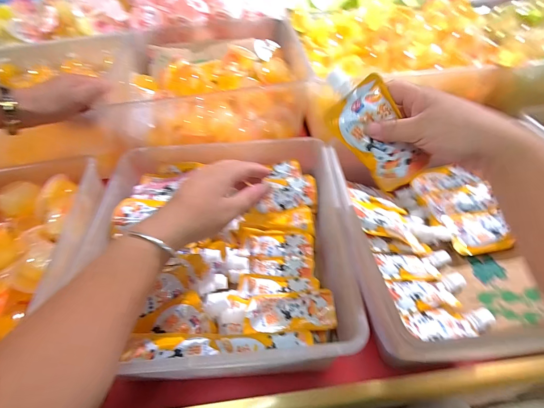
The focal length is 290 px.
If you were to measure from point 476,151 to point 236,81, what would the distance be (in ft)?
1.32

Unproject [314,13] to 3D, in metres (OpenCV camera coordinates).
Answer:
(0.084, -0.380, 0.579)

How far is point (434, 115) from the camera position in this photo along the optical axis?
9.19 inches

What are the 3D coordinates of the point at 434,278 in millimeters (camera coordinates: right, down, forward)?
(211, 96, 377)

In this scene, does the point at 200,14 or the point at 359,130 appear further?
the point at 200,14

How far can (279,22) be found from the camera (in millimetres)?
576

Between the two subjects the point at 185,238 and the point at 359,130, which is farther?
the point at 359,130

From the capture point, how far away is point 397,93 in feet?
0.89

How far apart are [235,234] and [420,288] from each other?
257mm

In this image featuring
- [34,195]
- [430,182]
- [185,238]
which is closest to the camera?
[185,238]

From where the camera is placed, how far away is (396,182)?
0.951 feet

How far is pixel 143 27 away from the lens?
0.57m

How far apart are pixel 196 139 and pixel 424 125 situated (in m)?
0.32

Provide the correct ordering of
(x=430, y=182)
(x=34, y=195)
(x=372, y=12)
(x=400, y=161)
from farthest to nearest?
(x=372, y=12)
(x=430, y=182)
(x=34, y=195)
(x=400, y=161)

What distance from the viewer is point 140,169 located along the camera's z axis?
0.43 m

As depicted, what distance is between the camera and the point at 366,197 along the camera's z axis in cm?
43.2

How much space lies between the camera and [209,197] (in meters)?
0.26

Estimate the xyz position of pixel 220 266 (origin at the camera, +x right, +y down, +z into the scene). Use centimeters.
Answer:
(-7.0, 8.6, 39.8)

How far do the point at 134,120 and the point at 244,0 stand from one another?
0.38 metres

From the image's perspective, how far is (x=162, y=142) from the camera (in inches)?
17.36

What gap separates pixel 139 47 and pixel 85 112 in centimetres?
27.1

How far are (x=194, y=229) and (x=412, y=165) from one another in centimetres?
21.5

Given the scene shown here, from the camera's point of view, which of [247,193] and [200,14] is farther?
[200,14]
